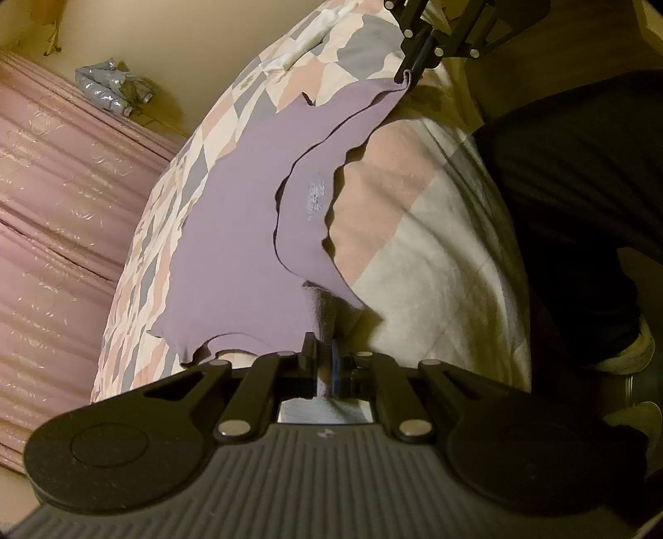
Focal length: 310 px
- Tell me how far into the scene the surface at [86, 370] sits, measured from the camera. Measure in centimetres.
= 137.7
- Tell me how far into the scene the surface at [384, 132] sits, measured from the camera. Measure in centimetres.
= 21.8
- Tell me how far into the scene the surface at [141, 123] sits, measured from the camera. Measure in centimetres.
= 191.2
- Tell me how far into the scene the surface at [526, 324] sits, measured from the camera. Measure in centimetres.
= 18.1
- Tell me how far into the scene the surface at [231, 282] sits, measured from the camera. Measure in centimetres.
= 28.6
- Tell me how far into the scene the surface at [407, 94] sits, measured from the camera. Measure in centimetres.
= 23.2
